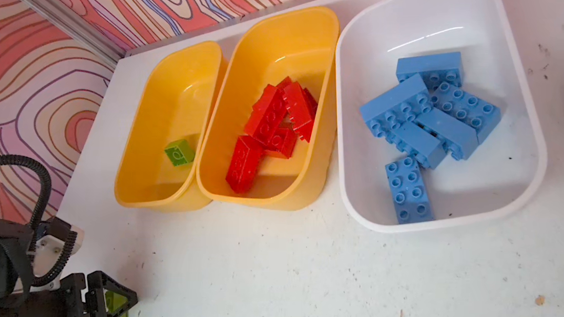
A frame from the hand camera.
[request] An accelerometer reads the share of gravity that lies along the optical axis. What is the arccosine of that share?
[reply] About 42°.
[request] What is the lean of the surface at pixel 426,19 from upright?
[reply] About 10°.
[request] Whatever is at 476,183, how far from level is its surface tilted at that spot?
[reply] About 1°.
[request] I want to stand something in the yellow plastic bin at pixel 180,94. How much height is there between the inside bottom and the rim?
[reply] About 2.4 inches.
